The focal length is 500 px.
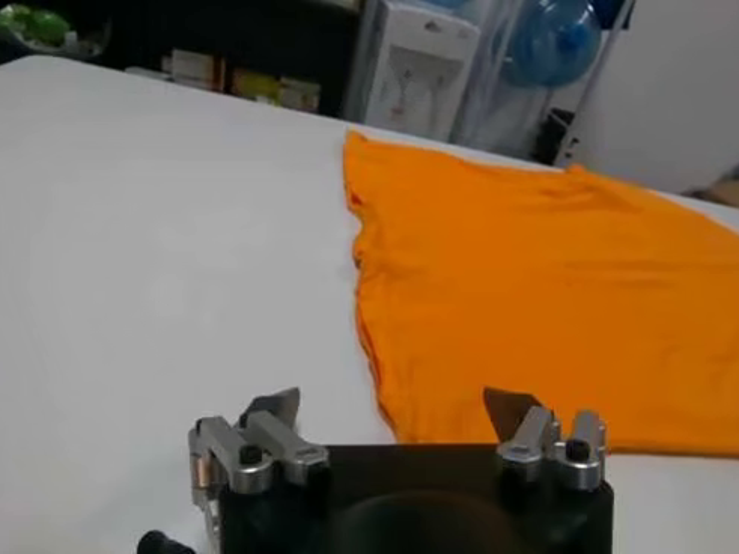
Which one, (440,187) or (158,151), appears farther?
(440,187)

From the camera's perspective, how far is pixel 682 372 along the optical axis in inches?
13.24

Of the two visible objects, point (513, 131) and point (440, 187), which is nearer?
point (440, 187)

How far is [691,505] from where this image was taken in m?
0.244

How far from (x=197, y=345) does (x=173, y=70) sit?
1737 millimetres

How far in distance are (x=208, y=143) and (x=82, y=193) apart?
153 millimetres

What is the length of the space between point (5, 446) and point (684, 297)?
49.6 centimetres

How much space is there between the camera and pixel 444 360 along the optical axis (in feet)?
0.957

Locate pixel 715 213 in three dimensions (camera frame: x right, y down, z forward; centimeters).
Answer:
(49.8, -9.2, 70.0)

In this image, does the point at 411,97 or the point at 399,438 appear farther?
the point at 411,97

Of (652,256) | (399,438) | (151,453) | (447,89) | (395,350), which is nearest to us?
(151,453)

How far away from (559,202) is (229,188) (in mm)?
374

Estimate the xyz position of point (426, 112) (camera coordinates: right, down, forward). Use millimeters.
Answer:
(190, -546, 1643)

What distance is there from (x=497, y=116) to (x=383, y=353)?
1957 millimetres

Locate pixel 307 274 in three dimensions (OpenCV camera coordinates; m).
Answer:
(-0.042, -0.002, 0.337)

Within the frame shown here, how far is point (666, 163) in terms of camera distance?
217.8 cm

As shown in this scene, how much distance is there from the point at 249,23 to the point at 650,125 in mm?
1679

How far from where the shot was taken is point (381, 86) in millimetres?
1572

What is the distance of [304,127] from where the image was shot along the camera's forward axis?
596 mm

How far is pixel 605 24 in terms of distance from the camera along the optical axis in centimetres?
154.9

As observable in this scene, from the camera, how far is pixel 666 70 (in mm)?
1961

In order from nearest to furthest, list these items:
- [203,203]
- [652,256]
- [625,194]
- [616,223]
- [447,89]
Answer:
1. [203,203]
2. [652,256]
3. [616,223]
4. [625,194]
5. [447,89]

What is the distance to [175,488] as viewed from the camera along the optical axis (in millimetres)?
194
